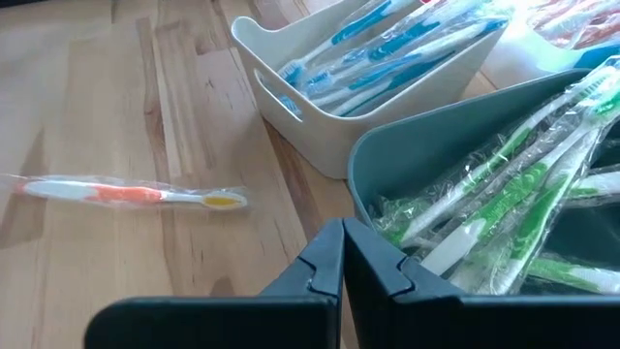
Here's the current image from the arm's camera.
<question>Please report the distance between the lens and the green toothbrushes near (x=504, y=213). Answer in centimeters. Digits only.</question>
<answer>18.2</answer>
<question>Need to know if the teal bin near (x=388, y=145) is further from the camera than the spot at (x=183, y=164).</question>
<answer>no</answer>
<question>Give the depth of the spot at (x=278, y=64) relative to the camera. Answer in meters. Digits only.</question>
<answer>0.274</answer>
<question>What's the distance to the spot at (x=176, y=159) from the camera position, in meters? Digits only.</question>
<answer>0.264</answer>
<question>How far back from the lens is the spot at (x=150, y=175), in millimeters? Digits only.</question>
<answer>255</answer>
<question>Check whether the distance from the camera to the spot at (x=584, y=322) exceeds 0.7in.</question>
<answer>yes</answer>
